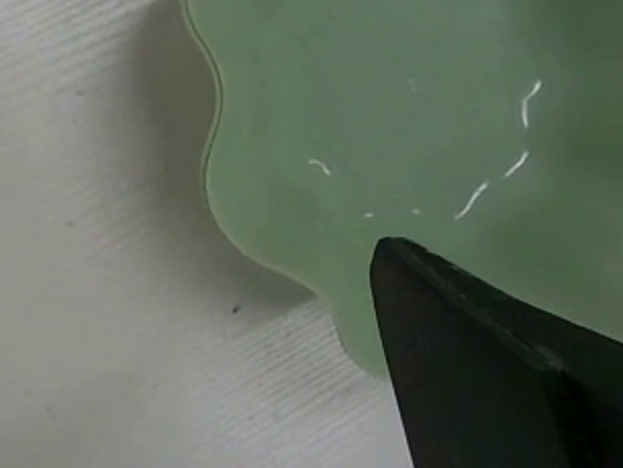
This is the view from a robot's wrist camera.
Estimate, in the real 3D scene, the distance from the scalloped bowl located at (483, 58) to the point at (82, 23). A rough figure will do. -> 17 centimetres
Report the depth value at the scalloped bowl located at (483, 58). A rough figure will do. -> 35 centimetres
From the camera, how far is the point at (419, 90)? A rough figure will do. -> 34 centimetres
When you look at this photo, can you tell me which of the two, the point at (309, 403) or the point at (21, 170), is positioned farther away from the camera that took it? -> The point at (309, 403)
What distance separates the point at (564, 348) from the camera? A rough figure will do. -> 10 centimetres
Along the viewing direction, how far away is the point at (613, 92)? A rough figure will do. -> 35 centimetres
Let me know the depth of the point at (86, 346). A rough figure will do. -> 29 centimetres
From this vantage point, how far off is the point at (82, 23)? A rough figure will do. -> 29 centimetres
